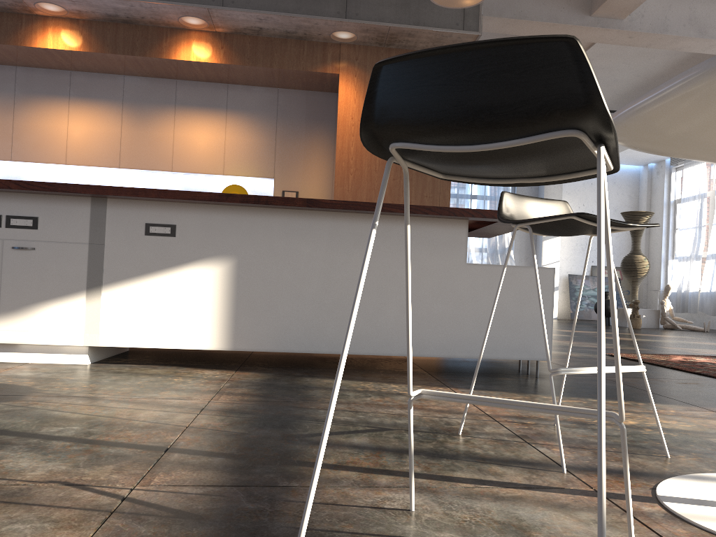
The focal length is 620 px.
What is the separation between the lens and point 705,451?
2.01m

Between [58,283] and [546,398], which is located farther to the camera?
[58,283]

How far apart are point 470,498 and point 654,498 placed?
455 mm

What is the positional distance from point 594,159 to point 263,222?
2621 millimetres

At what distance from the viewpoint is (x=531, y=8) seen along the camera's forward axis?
6440mm

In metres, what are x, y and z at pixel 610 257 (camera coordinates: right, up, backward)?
(0.37, 0.04, -1.00)

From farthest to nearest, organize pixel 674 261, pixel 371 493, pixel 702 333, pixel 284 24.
pixel 674 261
pixel 702 333
pixel 284 24
pixel 371 493

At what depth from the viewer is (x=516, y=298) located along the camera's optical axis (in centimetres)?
363

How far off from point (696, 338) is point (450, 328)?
7.05 metres

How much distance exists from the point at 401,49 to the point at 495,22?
1.42 metres

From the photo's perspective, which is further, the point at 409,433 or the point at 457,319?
the point at 457,319

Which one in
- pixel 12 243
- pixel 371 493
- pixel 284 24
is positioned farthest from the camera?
pixel 284 24

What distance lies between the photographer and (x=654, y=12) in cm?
661

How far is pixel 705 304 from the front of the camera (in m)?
12.9

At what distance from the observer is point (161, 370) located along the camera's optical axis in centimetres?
328

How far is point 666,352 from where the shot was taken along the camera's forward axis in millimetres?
6083

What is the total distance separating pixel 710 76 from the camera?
1.20 meters

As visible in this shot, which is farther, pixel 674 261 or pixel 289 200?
pixel 674 261

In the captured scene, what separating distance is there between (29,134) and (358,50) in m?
3.19

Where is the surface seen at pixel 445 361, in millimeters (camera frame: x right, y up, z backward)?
(432, -561, -4349)

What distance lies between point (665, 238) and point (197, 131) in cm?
1238

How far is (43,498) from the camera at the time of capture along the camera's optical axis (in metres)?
1.31

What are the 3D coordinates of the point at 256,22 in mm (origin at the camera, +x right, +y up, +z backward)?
(-1084, 2208, -5258)
